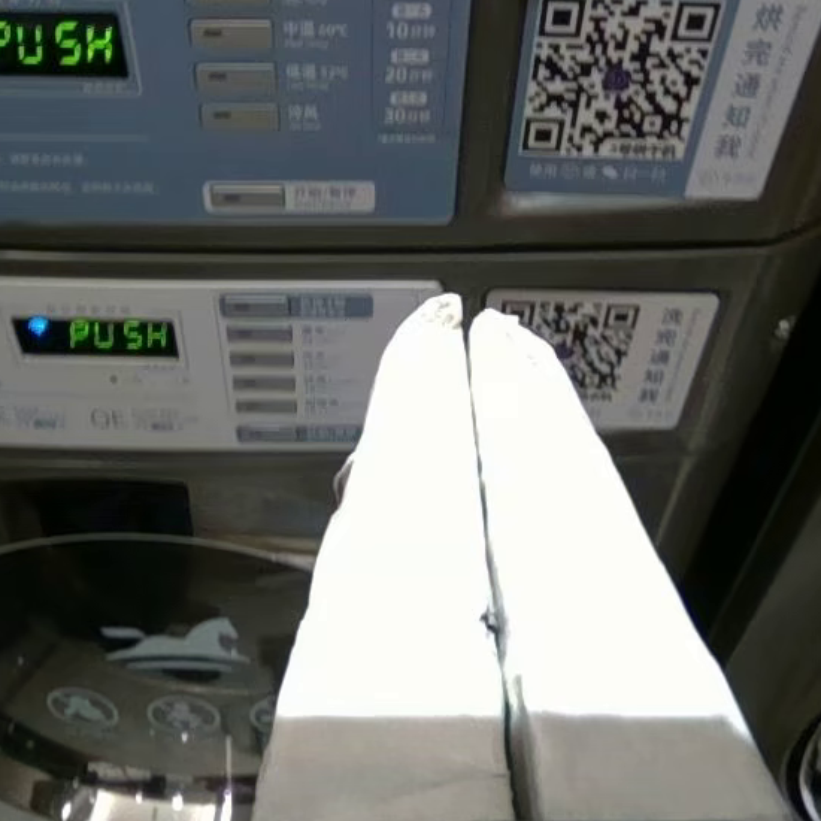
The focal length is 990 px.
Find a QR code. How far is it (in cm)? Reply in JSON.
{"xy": [623, 45], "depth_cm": 33.1}
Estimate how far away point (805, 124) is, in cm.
35.5
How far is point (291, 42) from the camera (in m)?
0.321
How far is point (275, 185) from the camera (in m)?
0.361
